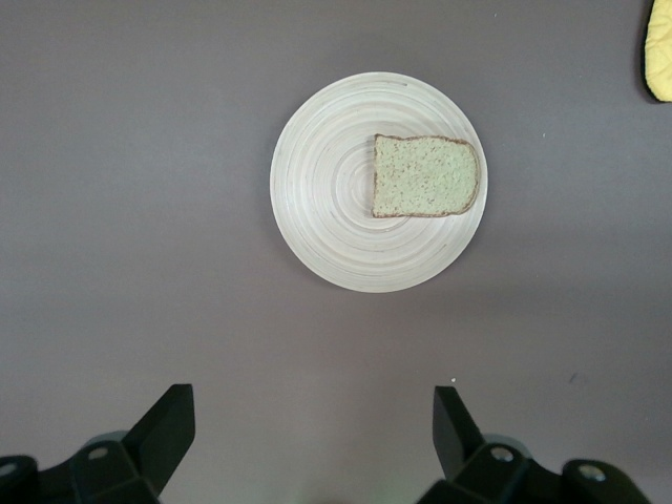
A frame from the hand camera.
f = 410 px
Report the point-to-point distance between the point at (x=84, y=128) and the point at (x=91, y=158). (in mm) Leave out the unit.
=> 44
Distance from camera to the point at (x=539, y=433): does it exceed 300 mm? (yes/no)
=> Yes
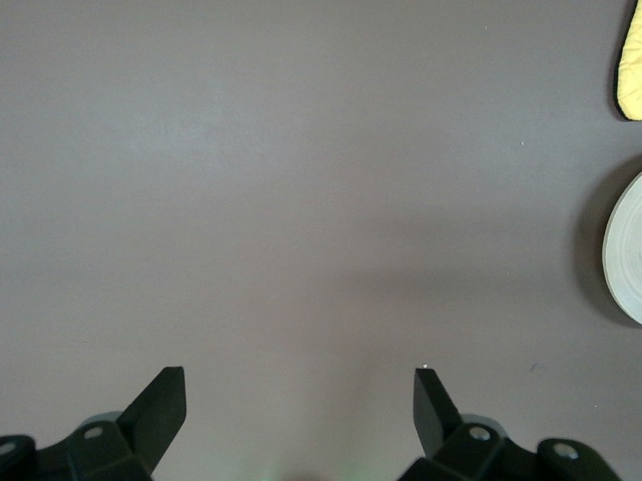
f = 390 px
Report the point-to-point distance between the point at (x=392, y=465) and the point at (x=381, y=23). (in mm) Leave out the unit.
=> 736
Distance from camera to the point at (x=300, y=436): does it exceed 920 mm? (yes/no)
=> No
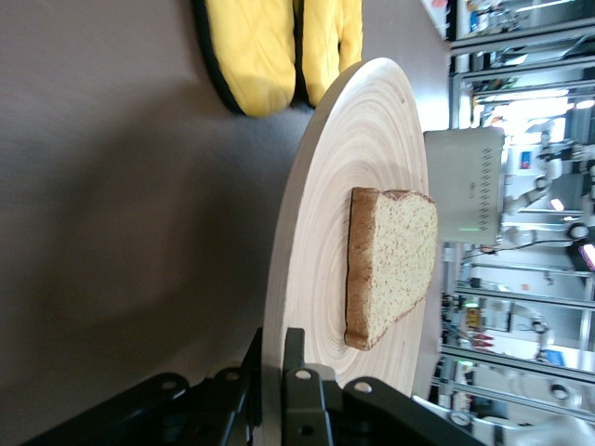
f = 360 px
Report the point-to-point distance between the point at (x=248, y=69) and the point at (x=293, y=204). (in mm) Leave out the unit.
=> 126
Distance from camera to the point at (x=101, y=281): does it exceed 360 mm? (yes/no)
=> No
